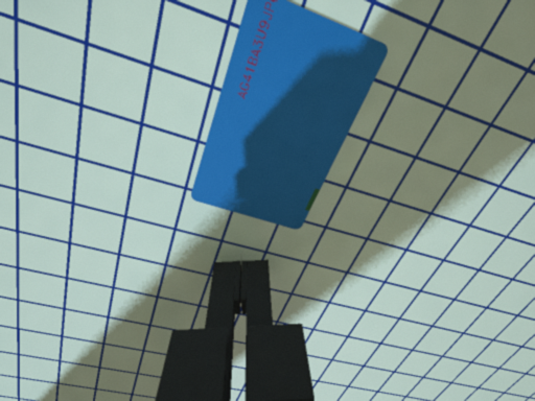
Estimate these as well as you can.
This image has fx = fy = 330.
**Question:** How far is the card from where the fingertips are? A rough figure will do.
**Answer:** 8 centimeters.

